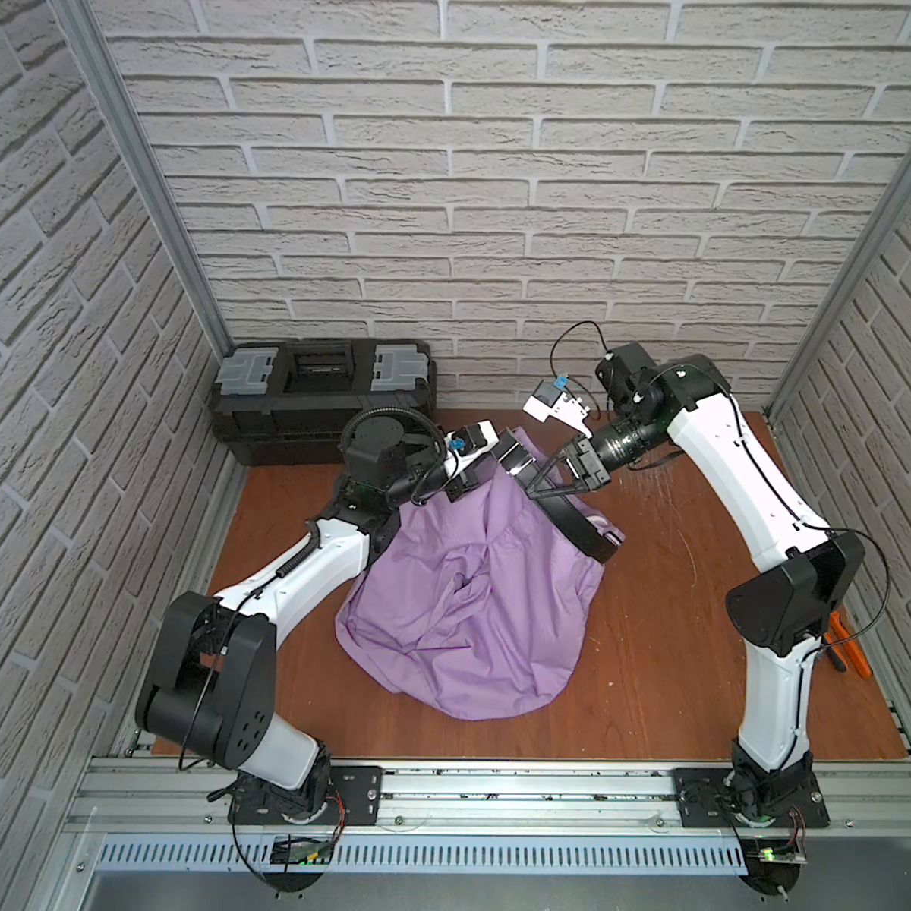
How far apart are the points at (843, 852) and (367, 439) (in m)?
0.82
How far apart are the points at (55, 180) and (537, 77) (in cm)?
64.7
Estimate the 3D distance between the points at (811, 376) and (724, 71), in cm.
63.3
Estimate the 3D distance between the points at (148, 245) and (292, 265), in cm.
22.7
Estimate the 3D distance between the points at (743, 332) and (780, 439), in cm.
28.7
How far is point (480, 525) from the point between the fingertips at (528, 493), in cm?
16.1
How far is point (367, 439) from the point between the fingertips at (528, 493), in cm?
21.6
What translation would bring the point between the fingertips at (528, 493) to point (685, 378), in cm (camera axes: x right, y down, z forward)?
15.8, -13.0, -12.2
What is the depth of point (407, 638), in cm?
86.9
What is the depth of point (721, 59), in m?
0.76
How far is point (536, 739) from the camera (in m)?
0.81
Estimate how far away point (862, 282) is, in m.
0.99
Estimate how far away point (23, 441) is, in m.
0.65
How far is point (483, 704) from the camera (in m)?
0.82
